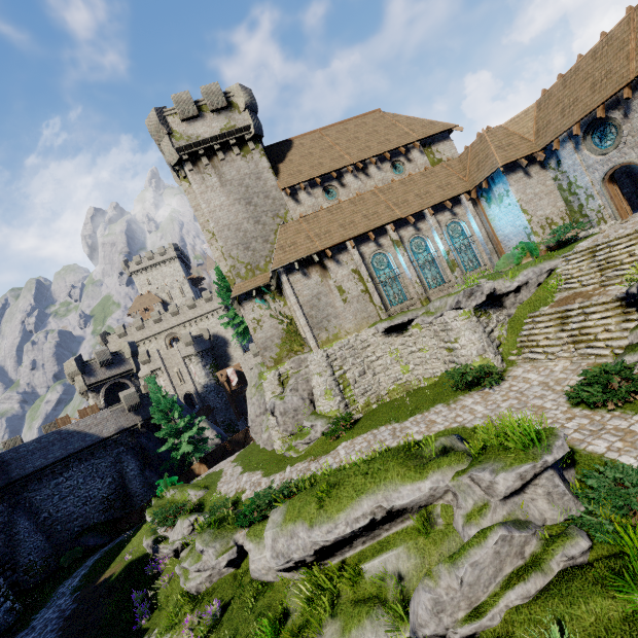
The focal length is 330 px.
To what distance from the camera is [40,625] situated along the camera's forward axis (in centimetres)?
1893

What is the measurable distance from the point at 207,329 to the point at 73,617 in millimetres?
39797

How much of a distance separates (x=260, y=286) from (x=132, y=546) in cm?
2008

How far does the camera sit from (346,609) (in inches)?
341

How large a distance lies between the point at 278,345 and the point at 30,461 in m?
24.8

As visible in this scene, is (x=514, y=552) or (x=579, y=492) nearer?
(x=514, y=552)

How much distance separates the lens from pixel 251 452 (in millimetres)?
25141

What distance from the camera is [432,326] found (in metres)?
18.2

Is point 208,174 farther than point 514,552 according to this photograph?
Yes

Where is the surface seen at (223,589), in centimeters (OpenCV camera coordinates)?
(-380, 1074, 1322)

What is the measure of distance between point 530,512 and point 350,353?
1349 centimetres

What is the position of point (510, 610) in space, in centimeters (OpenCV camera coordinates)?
(337, 511, 585)

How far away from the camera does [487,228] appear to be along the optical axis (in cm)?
2326

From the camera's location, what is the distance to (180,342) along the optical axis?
2057 inches

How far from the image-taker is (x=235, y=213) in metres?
23.8

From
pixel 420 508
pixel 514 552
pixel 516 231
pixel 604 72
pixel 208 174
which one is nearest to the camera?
pixel 514 552

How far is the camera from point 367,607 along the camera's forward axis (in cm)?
819

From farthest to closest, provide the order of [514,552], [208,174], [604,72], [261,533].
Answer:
[208,174]
[604,72]
[261,533]
[514,552]

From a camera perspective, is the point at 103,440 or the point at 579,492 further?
the point at 103,440

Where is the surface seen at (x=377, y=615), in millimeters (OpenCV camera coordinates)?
(1388, 7097, 7971)

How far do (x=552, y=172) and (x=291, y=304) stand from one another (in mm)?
18443

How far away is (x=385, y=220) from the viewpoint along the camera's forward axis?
21.8 metres

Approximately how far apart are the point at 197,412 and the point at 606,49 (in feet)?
168
